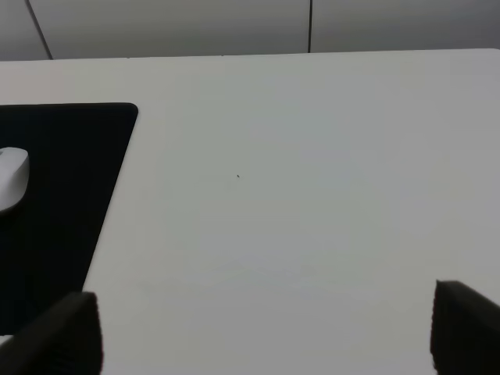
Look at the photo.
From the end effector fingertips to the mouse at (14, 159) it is 40.0 centimeters.
